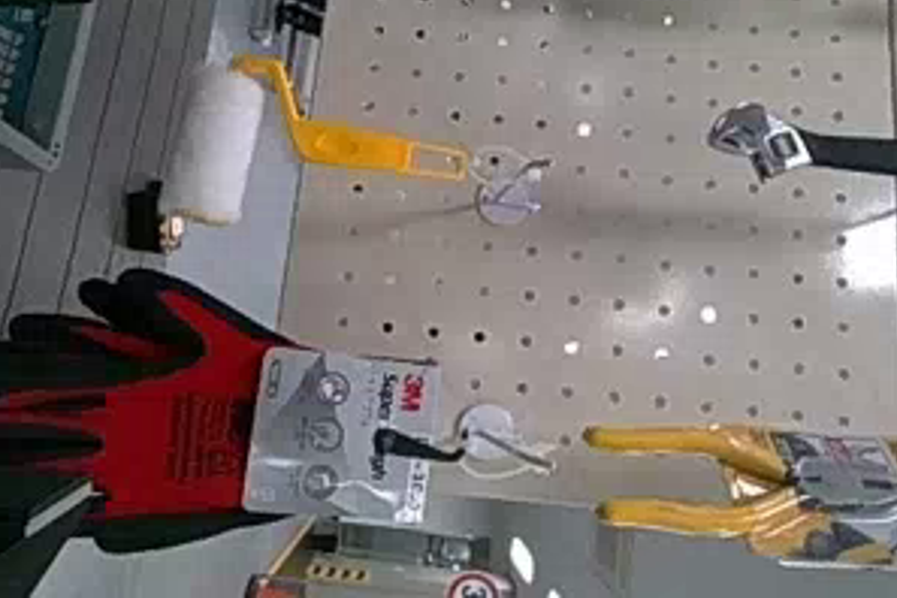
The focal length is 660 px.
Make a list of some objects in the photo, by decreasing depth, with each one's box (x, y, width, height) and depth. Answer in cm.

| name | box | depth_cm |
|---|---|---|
| metal pegboard hook | [471, 145, 82, 82] | 42.8 |
| metal pegboard hook | [456, 405, 103, 75] | 39.6 |
| paint roller | [127, 54, 341, 200] | 33.5 |
| yellow handled pliers | [583, 426, 308, 139] | 30.4 |

